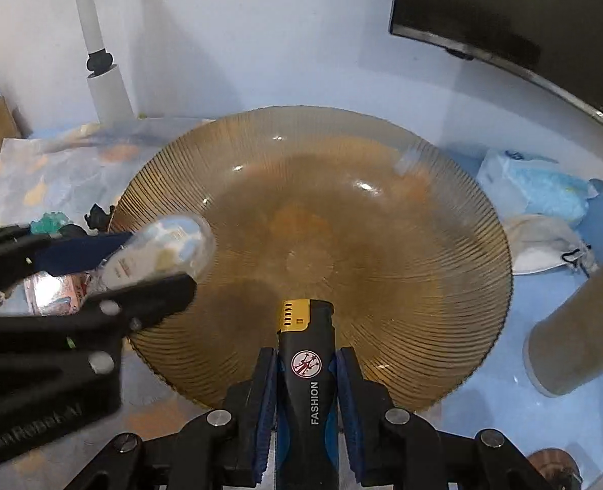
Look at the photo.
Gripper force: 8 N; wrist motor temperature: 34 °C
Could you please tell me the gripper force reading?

8 N

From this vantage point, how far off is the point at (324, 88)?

around 36.1 centimeters

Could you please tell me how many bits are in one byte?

Eight bits

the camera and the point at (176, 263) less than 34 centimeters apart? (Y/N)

Y

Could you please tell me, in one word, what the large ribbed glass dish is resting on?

Table

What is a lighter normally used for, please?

A lighter is normally used to make a small flame for lighting things.

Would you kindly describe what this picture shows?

A black gripper holds a lighter marked "FASHION" in front of a large amber ribbed glass bowl on a cloth-covered table, with another dark gripper holding a clear, rounded item at the left.

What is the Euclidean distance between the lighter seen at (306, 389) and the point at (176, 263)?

around 8.1 centimeters

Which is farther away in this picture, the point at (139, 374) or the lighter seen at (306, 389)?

the point at (139, 374)

